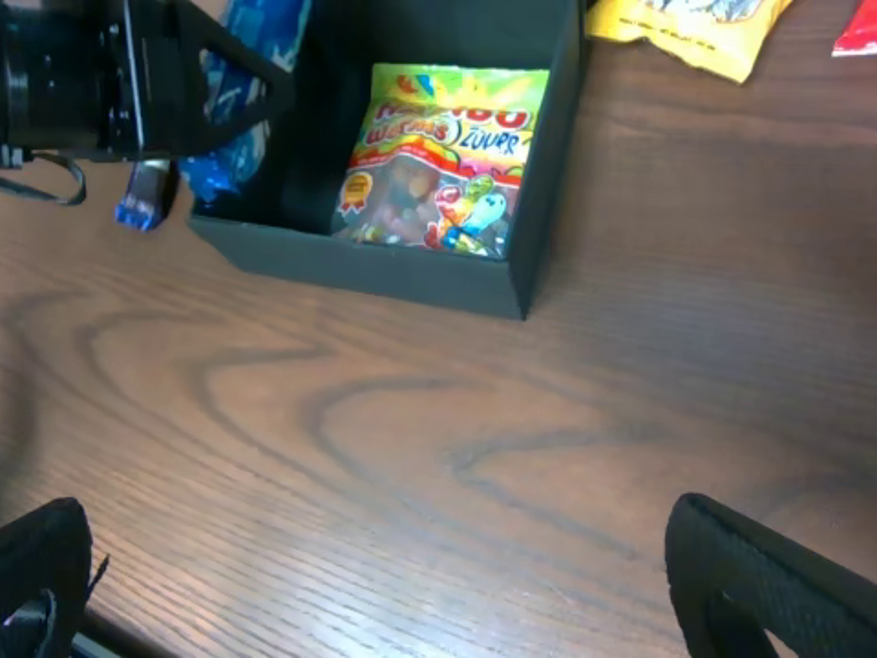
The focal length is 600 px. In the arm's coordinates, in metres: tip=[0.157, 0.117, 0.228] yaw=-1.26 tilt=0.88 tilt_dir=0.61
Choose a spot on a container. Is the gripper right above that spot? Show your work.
Container: at (393, 275)
Where the gripper would land: (523, 566)
Gap right in the picture ≈ -0.055 m
Gap up in the picture ≈ 0.155 m
Picture right, in the arm's axes = (cos(yaw), sin(yaw)) = (cos(-1.26), sin(-1.26)) = (0.306, -0.952)
Picture up, in the arm's axes = (-sin(yaw), cos(yaw)) = (0.952, 0.306)
Move = gap right × picture right + gap up × picture up = -0.055 × (0.306, -0.952) + 0.155 × (0.952, 0.306) = (0.131, 0.100) m
Goal = tip + move = (0.157, 0.117) + (0.131, 0.100) = (0.288, 0.217) m
Length of the move = √(0.131² + 0.100²) = 0.165 m
Lined up (within 0.02 m)? 0.165 ≥ 0.02, so no
